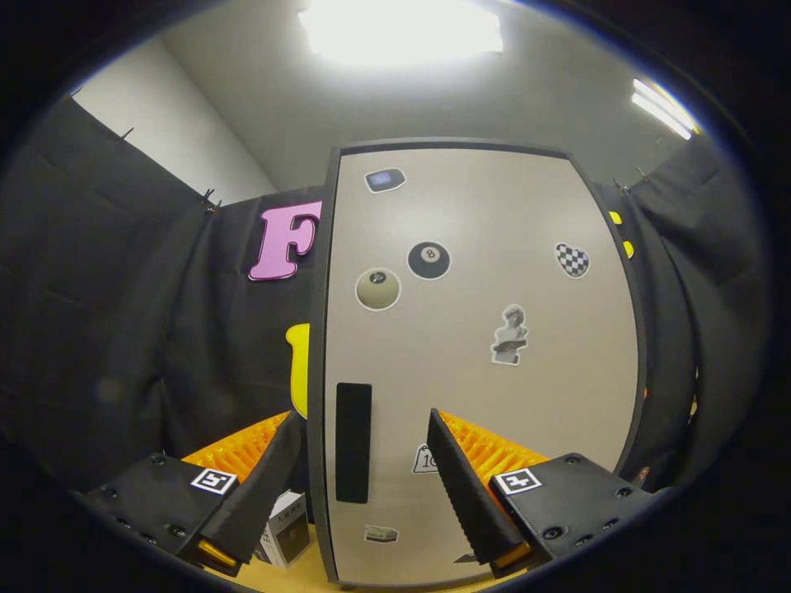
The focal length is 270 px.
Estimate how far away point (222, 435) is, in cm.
63.7
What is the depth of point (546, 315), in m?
0.200
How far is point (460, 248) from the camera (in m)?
0.231
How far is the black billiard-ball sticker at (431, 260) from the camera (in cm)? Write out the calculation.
Real size ≈ 3.7 cm
Opposite edges: (408, 260), (449, 260)
Size in pixels = 449 − 408 = 41 px
Depth = focal length × real size / size in pixels = 270 × 3.7 / 41 = 24.4 cm
